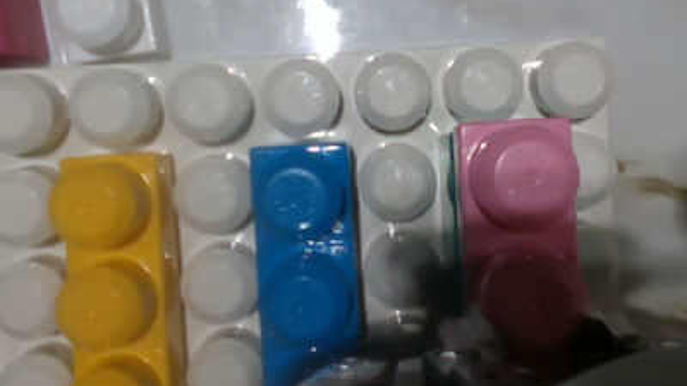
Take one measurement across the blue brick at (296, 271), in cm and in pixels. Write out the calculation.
True span ~ 3.1 cm
Edges: (258, 274), (358, 268)
Span in the image = sqrt((358 - 258)**2 + (274 - 268)**2) = 100 px
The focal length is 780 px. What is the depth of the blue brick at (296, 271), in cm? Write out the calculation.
Distance from the camera = focal length * true span / span in the image = 780 * 3.1 / 100 = 24.2 cm
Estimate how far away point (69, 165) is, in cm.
24.4
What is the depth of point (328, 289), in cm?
21.8
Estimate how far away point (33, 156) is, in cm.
27.0
